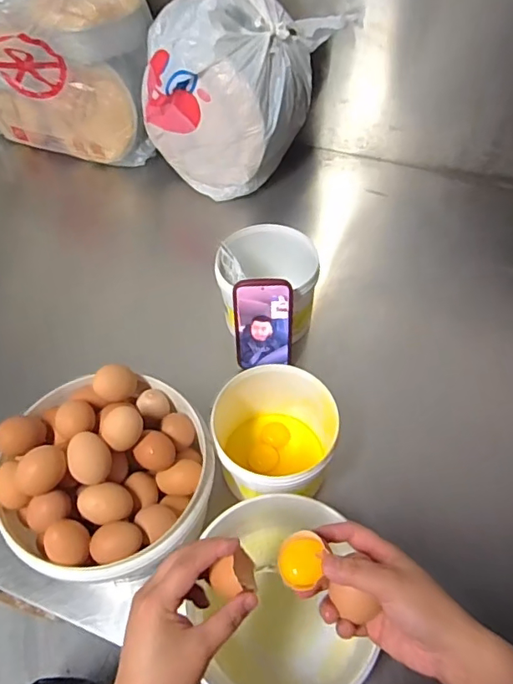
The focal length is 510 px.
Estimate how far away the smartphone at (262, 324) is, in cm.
74.4
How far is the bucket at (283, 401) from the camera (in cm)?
67.8
